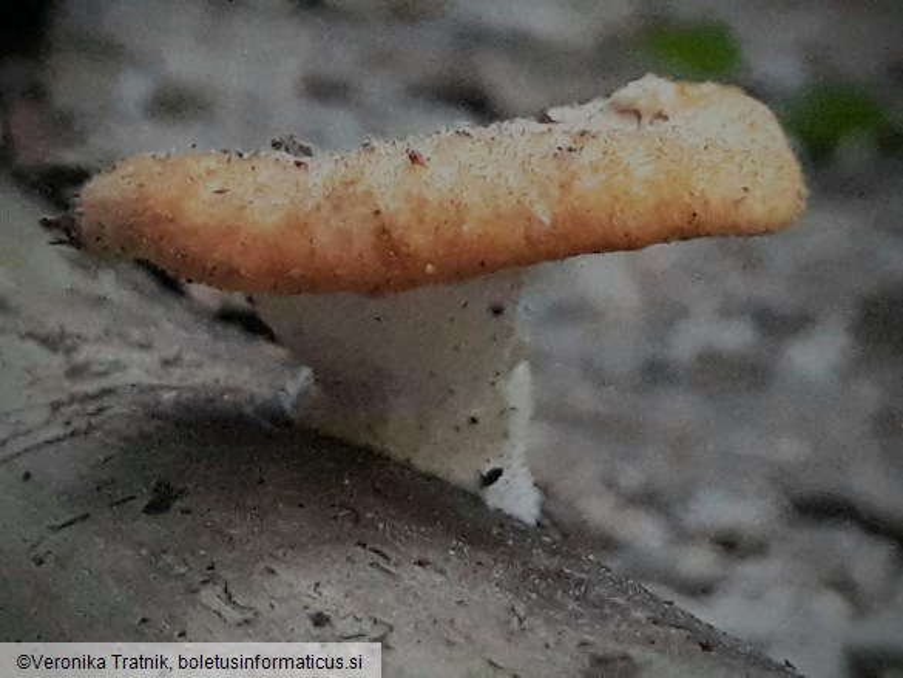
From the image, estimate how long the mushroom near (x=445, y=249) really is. About 6.8 cm, I think.
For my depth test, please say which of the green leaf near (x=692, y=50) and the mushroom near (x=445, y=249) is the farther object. The green leaf sits farther back.
